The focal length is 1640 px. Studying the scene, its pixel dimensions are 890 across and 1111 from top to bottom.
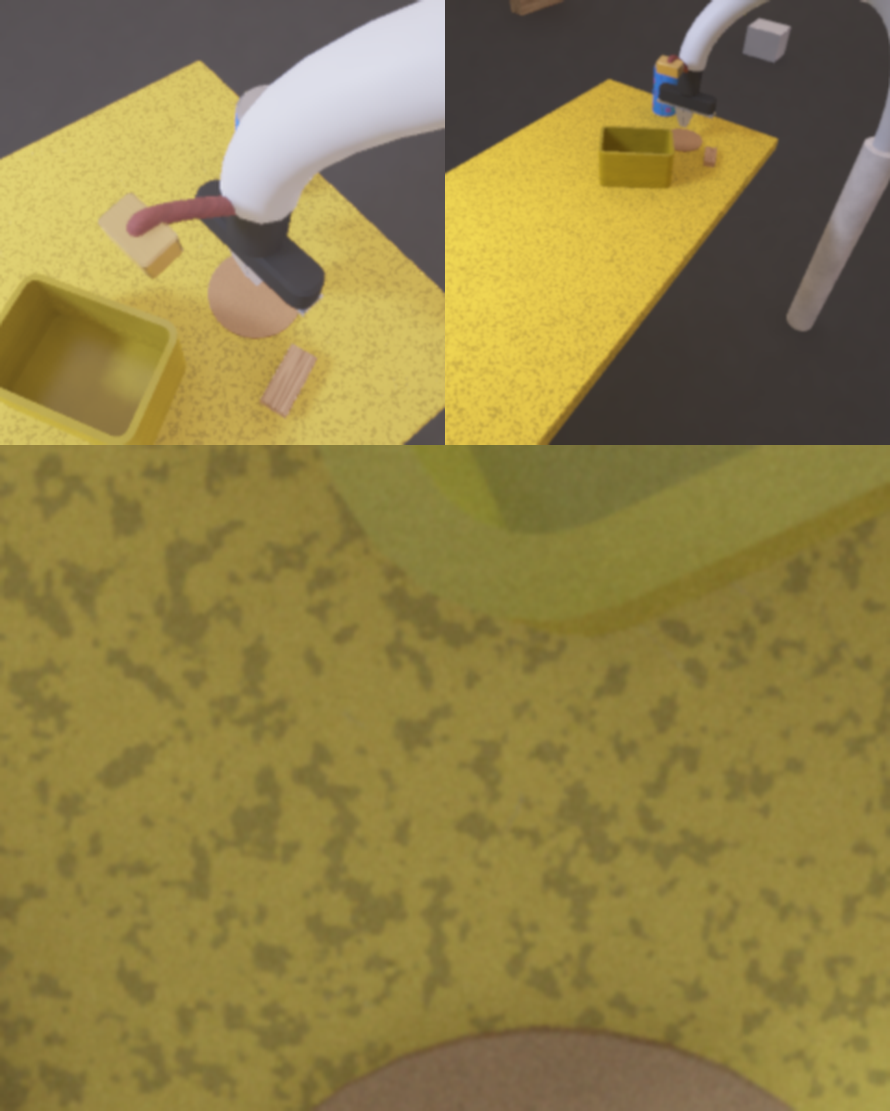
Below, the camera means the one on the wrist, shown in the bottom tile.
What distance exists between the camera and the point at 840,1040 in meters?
0.196

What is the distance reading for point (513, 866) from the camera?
200 millimetres

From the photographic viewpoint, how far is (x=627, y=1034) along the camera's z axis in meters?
0.199

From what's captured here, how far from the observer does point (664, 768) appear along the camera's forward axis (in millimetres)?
197
